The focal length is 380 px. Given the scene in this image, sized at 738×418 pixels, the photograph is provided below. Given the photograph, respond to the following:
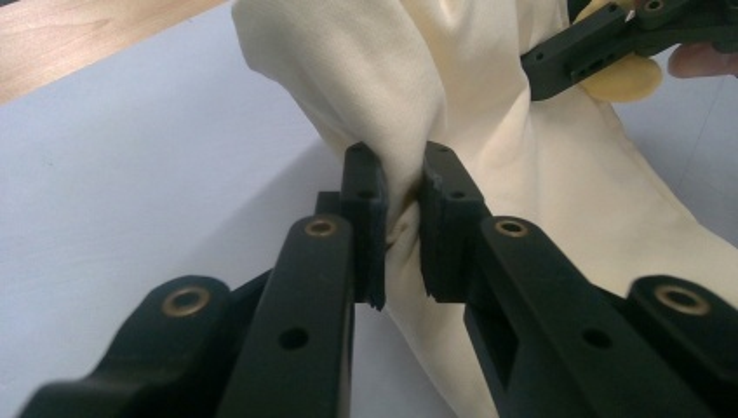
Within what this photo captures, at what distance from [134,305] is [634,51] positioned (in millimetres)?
219

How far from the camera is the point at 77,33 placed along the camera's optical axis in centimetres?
24.0

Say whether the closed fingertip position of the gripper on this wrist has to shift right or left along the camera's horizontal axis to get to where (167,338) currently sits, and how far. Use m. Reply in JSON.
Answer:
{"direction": "left", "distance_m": 0.033}

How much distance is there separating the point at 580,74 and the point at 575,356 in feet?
0.438

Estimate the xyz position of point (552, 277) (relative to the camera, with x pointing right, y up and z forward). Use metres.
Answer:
(0.030, -0.011, 0.062)

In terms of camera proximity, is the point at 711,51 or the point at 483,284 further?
the point at 711,51

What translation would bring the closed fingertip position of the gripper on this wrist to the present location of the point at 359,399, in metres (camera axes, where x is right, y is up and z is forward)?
(-0.009, -0.082, 0.045)

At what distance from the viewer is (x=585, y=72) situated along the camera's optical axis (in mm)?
144

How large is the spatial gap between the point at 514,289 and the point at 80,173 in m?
0.198

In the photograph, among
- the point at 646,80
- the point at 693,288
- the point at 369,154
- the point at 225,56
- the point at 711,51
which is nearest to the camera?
the point at 693,288

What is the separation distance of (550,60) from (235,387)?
144mm

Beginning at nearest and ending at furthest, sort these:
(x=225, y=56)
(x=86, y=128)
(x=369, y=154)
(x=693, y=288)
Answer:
(x=693, y=288) → (x=369, y=154) → (x=86, y=128) → (x=225, y=56)

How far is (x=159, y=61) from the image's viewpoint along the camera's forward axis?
0.215 metres

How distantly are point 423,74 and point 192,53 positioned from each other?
0.182m

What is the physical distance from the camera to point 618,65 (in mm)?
153

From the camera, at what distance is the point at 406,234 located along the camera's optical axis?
4.10 inches

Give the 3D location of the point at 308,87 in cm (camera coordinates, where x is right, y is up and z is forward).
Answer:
(-1.6, 3.2, 9.9)

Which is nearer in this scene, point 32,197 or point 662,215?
point 32,197

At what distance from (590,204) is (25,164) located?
0.274m

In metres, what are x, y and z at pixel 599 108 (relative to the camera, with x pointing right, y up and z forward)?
(0.117, 0.051, 0.191)

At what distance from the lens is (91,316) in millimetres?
149

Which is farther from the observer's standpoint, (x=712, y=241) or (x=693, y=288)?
(x=712, y=241)

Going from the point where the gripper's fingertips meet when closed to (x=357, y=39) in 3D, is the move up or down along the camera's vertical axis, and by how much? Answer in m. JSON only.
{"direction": "up", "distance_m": 0.035}

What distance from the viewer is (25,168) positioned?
0.172m

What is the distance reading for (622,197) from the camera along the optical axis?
0.195 metres

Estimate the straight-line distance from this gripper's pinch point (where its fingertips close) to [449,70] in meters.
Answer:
0.042

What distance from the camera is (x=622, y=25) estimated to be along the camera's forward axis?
0.438ft
